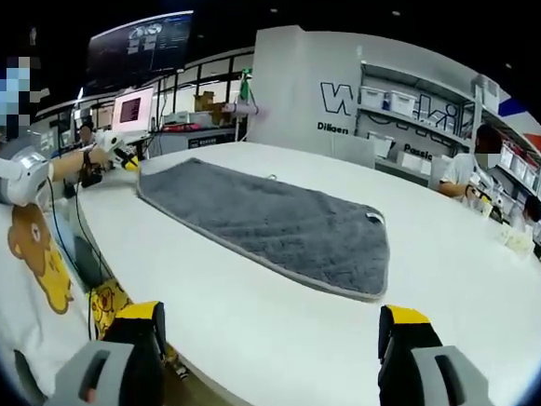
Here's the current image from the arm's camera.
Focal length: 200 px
distance from camera to the spot at column 297, row 137? Roughly is fine.
2.8 m
how far away is the spot at column 243, row 98 from the spot at column 376, row 130
Roughly is fine.
1.9 m
What distance separates the spot at column 318, row 252 from the camera? Roughly is fine.
0.3 m
camera to the spot at column 387, row 191 distance pls
Roughly is fine.
0.7 m
Report the depth value at the spot at column 204, row 123. Roughly is fine.
2.8 m
Tell me how far into the scene the spot at column 376, row 130 sits, measured from the camera. Roughly is fine.
2.3 m
